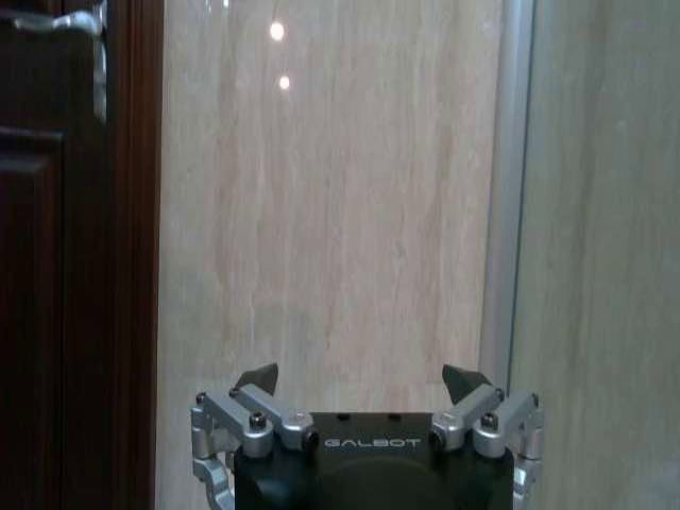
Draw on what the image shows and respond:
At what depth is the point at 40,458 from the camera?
1.962 ft

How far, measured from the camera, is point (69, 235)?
58.0cm

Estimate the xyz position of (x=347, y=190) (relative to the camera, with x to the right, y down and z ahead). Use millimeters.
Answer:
(7, -84, 543)

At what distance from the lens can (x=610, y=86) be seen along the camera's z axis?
59.1 cm

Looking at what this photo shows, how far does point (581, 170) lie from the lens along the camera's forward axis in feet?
1.947

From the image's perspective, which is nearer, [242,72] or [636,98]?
[242,72]

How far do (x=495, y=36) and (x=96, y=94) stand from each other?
66.9cm

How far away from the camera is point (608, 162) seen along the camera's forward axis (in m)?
0.590

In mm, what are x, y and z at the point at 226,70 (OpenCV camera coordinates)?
(-174, -213, 506)

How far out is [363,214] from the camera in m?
0.549

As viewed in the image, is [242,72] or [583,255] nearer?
[242,72]

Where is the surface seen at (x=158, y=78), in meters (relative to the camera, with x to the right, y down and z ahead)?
(-0.260, -0.193, 0.476)

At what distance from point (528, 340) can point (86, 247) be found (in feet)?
2.491

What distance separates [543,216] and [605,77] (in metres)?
0.231

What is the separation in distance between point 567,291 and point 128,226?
713 mm

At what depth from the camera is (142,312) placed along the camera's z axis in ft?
1.592

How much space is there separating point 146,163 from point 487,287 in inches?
21.50

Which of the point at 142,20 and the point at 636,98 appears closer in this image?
the point at 142,20

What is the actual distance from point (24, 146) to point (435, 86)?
0.683 m

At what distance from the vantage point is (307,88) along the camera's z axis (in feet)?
1.724

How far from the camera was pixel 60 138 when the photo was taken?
1.868 ft
